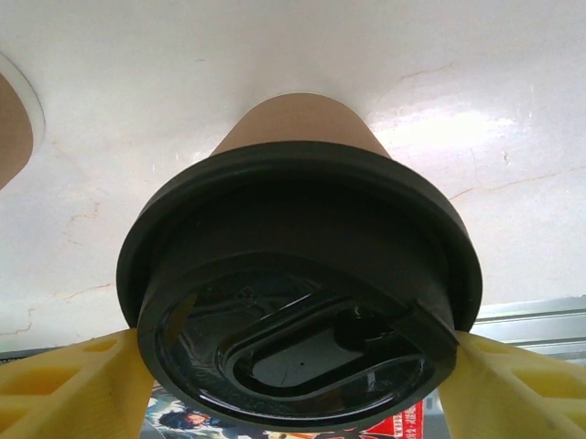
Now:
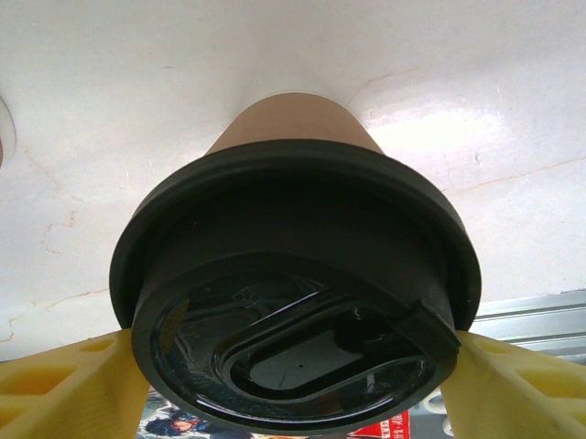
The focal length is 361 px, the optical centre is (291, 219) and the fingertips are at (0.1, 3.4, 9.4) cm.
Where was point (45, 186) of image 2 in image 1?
[71, 177]
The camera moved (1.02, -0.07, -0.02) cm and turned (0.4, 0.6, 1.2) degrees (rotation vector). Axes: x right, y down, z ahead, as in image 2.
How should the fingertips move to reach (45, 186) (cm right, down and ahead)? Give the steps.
In image 1: (71, 177)
Lens distortion: small
Without the rotation = (71, 177) rotated by (-0.4, -0.6, -1.2) degrees = (65, 184)
Shift in x = 65 − 45 = 20 px
Pixels from centre = 65 − 291 = -226 px
Depth = (focal length × move right − pixels from centre × move ahead) / shift = (361 × 1.02 − (-226) × (-0.02)) / 20 = (368.22 − 4.52) / 20 = 363.7 / 20 = 18.2 cm
Right of the camera ≈ -12.6 cm
Down from the camera ≈ -1.7 cm
Offset = (right, down, depth) − fingertips = (-12.6, -1.7, 18.2) − (0.1, 3.4, 9.4) = (-12.7, -5.1, 8.8) cm
Would the fingertips close on that exact spot? no
